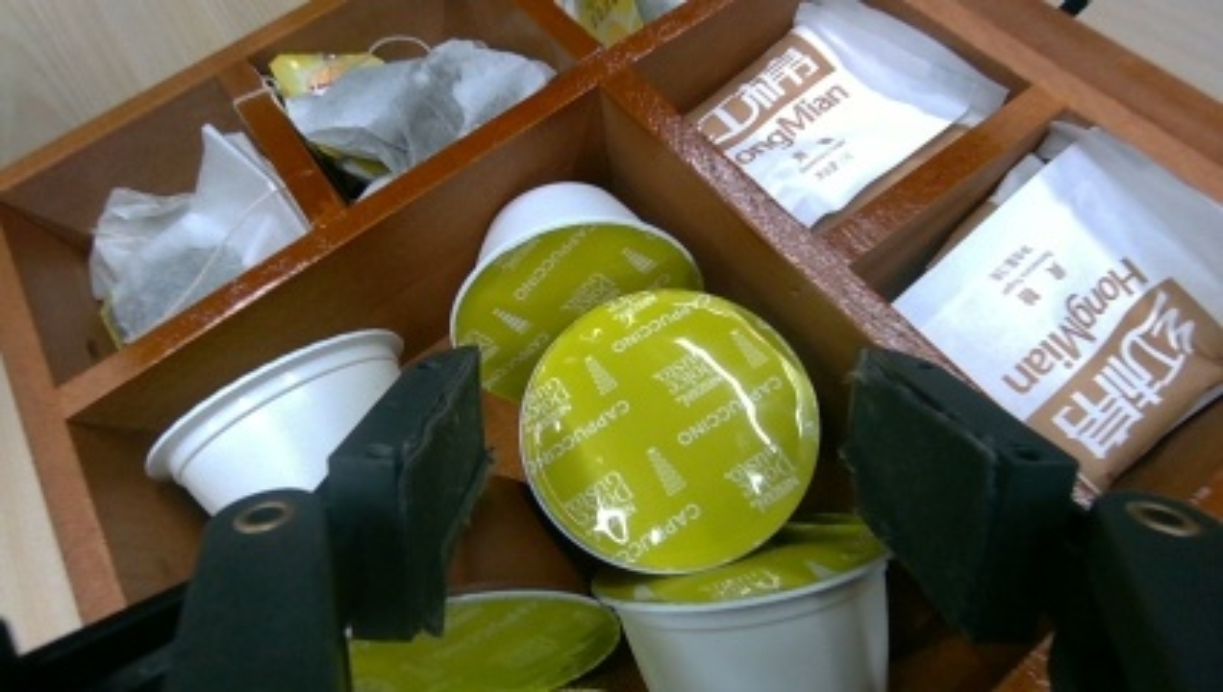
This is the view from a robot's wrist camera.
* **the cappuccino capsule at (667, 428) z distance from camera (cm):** 10.8
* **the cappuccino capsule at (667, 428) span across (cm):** 5.2
